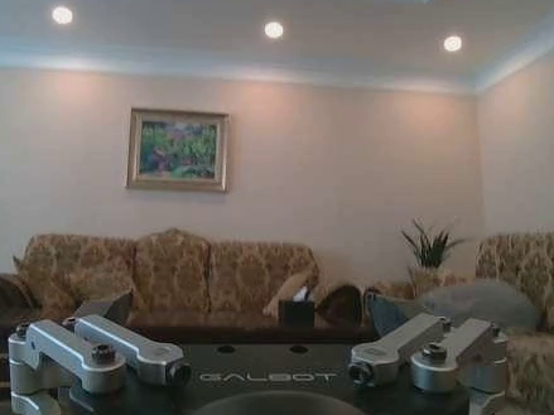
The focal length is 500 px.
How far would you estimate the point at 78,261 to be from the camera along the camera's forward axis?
326.4 cm

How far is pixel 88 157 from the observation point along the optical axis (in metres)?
3.693

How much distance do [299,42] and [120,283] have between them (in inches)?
89.42

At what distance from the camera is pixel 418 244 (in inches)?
163.70

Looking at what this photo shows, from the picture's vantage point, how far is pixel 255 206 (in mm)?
3919

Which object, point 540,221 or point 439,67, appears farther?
point 439,67

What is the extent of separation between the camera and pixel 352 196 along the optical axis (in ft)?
13.460

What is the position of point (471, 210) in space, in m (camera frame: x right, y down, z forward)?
(1.611, 0.017, 4.307)

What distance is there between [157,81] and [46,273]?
1.799 meters

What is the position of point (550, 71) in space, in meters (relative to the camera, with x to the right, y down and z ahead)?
(1.946, -0.979, 3.685)

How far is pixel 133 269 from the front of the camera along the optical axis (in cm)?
336.6

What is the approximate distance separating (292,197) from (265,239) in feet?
1.314

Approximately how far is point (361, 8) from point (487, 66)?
1.524 m

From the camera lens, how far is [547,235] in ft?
8.441

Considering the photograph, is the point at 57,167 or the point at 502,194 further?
the point at 502,194

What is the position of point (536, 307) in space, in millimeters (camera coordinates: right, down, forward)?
(1221, 469, 2477)

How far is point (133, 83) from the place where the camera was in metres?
3.858

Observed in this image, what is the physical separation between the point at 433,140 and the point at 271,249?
1.781 meters

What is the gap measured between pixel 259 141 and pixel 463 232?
6.082 ft

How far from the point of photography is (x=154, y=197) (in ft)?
12.334

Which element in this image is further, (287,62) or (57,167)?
(287,62)
